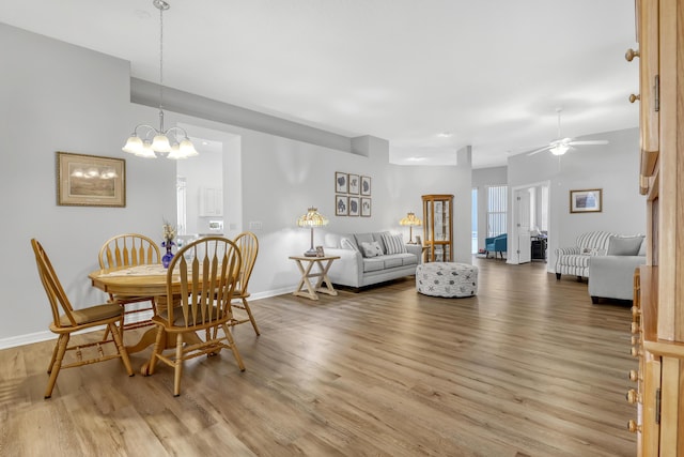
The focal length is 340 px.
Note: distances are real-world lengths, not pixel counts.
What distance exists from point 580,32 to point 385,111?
2.85m

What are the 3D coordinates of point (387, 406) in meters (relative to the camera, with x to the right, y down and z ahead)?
(0.28, 1.08, 2.05)

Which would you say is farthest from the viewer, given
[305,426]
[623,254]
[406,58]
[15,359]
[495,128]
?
[495,128]

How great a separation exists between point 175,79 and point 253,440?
13.9 ft

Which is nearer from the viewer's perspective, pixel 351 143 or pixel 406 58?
pixel 406 58

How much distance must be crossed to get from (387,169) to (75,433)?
6807 millimetres

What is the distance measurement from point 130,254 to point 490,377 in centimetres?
387

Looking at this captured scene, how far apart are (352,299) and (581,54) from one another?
408 centimetres

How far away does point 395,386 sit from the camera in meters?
2.28

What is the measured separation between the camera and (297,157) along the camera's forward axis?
574 cm

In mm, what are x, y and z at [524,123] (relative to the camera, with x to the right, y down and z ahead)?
(3387, -1947, 6258)

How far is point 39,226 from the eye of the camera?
3.28 meters

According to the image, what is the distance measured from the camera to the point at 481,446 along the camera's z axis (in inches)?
66.1

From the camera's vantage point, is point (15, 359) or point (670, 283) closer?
point (670, 283)

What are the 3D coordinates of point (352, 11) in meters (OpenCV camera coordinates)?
(0.09, -1.89, 2.93)

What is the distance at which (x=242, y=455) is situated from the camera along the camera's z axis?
1638 millimetres

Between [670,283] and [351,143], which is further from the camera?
[351,143]

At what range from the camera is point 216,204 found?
25.8 feet

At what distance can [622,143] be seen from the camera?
6.84 meters

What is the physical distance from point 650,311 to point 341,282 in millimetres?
4958

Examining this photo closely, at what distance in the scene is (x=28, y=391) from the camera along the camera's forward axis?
228cm

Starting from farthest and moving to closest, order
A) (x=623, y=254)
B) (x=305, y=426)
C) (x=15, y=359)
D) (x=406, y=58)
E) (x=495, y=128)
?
1. (x=495, y=128)
2. (x=623, y=254)
3. (x=406, y=58)
4. (x=15, y=359)
5. (x=305, y=426)

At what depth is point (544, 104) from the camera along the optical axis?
17.1 feet
